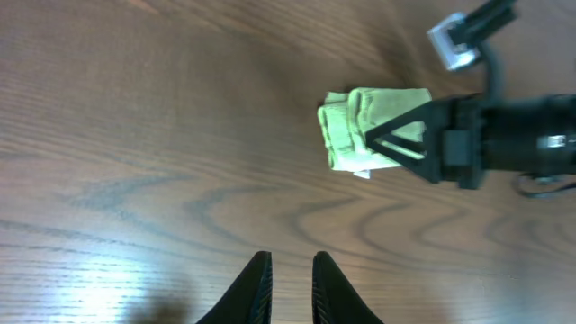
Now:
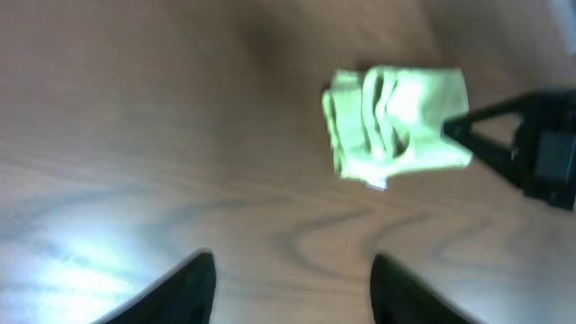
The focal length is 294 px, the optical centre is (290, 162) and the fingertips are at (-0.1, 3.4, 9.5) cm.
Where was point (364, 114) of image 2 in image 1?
[348, 123]
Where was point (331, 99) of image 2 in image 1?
[324, 113]
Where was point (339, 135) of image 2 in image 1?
[331, 139]
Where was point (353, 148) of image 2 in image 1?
[342, 149]
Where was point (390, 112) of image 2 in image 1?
[368, 120]
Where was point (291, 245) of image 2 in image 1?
[295, 222]
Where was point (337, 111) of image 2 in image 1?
[329, 121]
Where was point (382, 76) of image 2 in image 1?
[361, 95]
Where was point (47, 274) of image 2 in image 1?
[126, 234]
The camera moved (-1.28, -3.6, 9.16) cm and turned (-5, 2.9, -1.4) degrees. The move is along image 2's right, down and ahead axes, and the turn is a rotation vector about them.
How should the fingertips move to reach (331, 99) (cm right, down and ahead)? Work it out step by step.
Match in image 1: (324, 113)
Lens distortion: small
Corrected for the turn = (324, 113) rotated by (5, -2.9, 1.4) degrees = (311, 87)
Shift in x = 311 - 331 = -20 px
Pixels from centre = 311 - 290 = 21 px
Depth = (focal length * move right - pixels from centre * move ahead) / shift = (294 * (-1.28) - 21 * 9.16) / (-20) = (-376.32 - 192.36) / (-20) = -568.68 / (-20) = 28.4 cm
Right of the camera = (x - centre x) * depth / focal length = (331 - 290) * 28.4 / 294 = 4.0 cm
Down from the camera = (y - centre y) * depth / focal length = (99 - 162) * 28.4 / 294 = -6.1 cm
From the fingertips = (right, down, depth) - fingertips = (4.0, -6.1, 28.4) - (-0.1, 3.4, 9.5) = (4.1, -9.5, 18.9) cm
Would closing now pinch that exact spot? no
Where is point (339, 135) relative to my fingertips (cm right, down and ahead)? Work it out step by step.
Match in image 1: (331, 139)
Lens distortion: small
Corrected for the turn = (331, 139) rotated by (5, -2.9, 1.4) degrees = (317, 114)
Shift in x = 317 - 339 = -22 px
Pixels from centre = 317 - 290 = 27 px
Depth = (focal length * move right - pixels from centre * move ahead) / shift = (294 * (-1.28) - 27 * 9.16) / (-22) = (-376.32 - 247.32) / (-22) = -623.64 / (-22) = 28.3 cm
Right of the camera = (x - centre x) * depth / focal length = (339 - 290) * 28.3 / 294 = 4.7 cm
Down from the camera = (y - centre y) * depth / focal length = (135 - 162) * 28.3 / 294 = -2.6 cm
From the fingertips = (right, down, depth) - fingertips = (4.7, -2.6, 28.3) - (-0.1, 3.4, 9.5) = (4.8, -6.0, 18.8) cm
Would closing now pinch that exact spot? no
